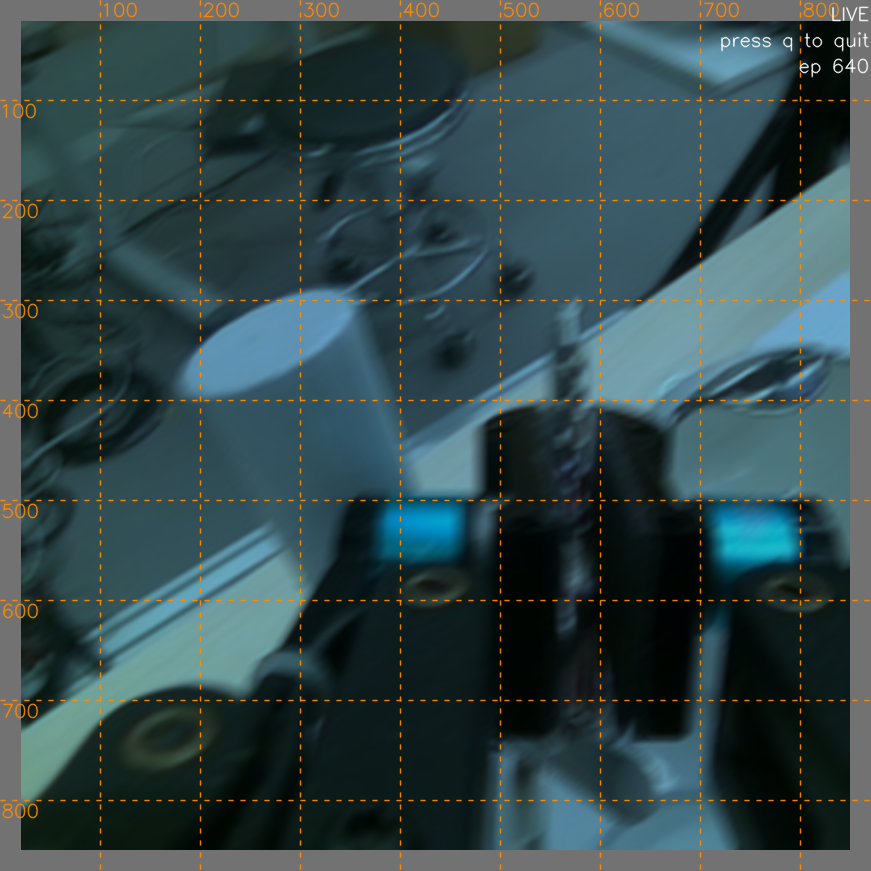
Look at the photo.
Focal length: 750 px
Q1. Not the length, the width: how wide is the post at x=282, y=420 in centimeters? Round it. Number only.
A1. 2

